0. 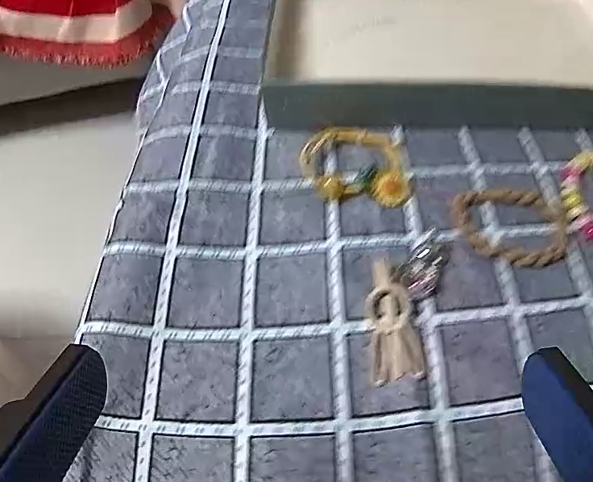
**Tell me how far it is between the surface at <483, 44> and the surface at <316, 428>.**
It comes to 28.9 cm.

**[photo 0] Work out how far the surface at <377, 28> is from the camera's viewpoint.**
The camera is 34.4 cm from the surface at <377, 28>.

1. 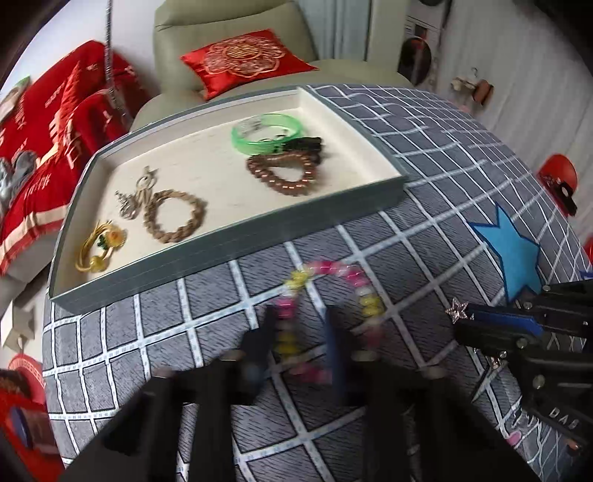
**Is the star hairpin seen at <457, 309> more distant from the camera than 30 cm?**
Nope

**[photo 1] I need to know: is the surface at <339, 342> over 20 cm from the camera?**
Nope

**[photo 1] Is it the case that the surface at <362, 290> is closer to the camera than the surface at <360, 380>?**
Nope

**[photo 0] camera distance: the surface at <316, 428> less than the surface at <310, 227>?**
Yep

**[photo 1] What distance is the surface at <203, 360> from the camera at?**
About 11.3 cm from the camera.

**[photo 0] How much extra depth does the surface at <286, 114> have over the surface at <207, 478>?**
Just about 9.9 cm.

